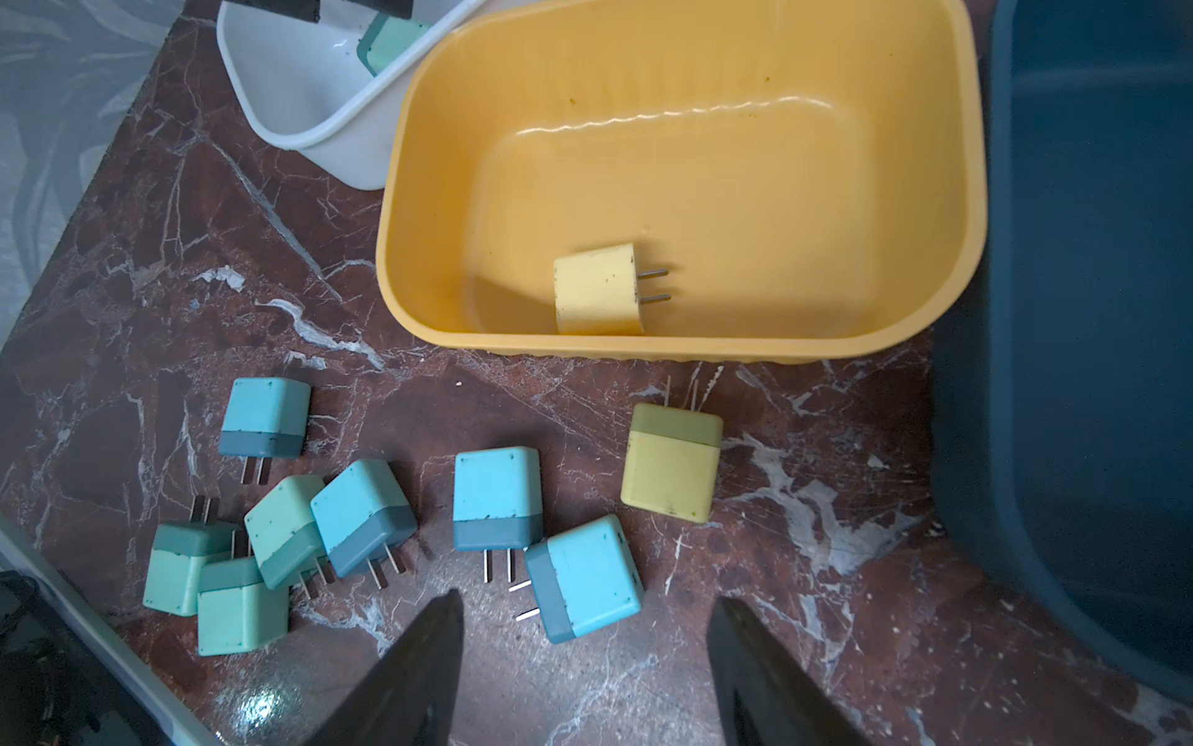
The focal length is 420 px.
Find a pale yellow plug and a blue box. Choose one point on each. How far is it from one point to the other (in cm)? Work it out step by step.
Pale yellow plug: at (598, 301), depth ≈ 20.8 cm
Blue box: at (499, 480), depth ≈ 20.9 cm
Offset in the image plane ≈ 9.6 cm
Depth offset = 20.9 - 20.8 = 0.1 cm
Distance = √(offset in the image plane² + depth offset²) = √(9.6² + 0.1²) = 9.6 cm
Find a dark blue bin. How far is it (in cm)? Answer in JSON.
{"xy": [1062, 377], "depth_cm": 17.7}
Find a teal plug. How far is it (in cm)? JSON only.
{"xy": [196, 542], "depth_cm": 24.9}
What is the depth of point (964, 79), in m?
0.15
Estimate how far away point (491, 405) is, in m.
0.25
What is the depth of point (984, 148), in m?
0.15
